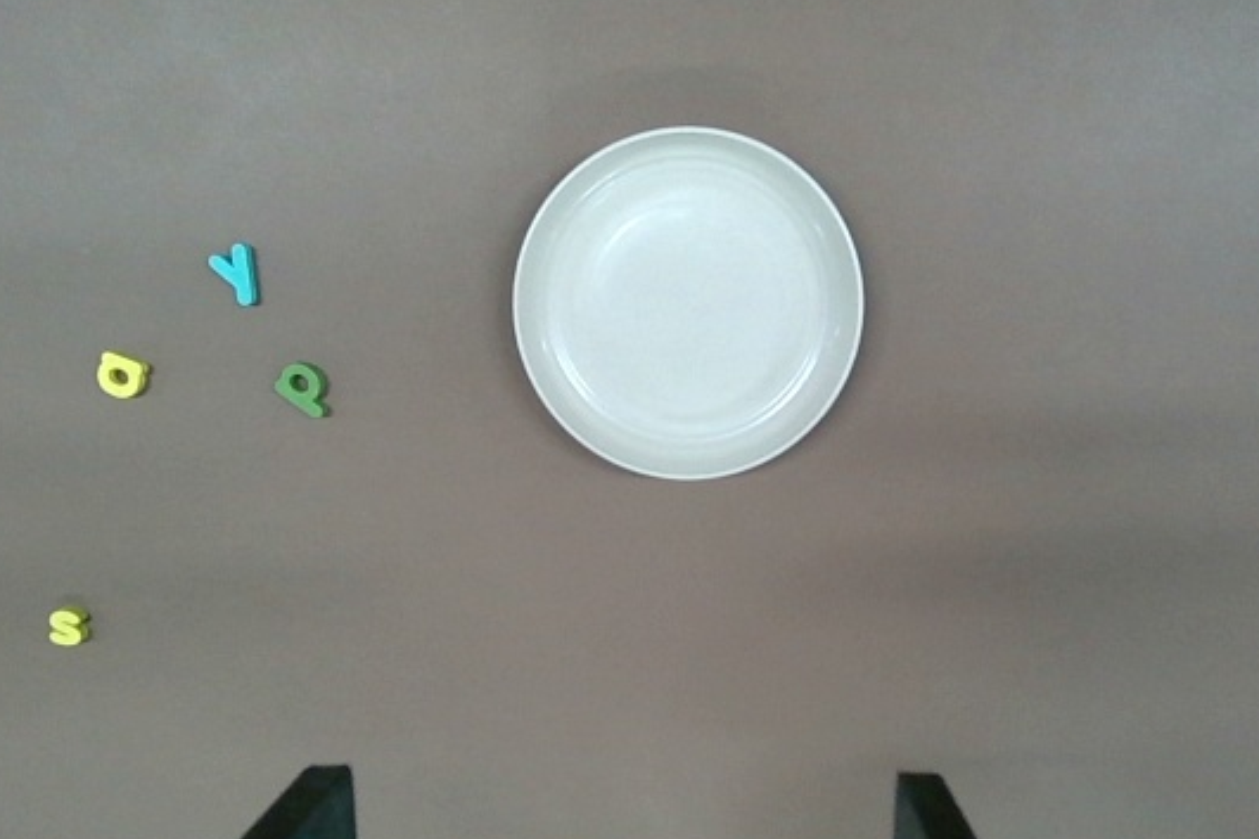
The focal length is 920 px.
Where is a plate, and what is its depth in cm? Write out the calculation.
Location: (691, 271)
Edge pixels: (513, 303), (861, 303)
Apparent size = 861 - 513 = 348 px
Physical size: about 19.7 cm
Depth = focal length * physical size / apparent size = 920 * 19.7 / 348 = 52.1 cm
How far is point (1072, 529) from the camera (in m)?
0.579
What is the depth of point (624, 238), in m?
0.526
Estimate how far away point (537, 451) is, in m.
0.565
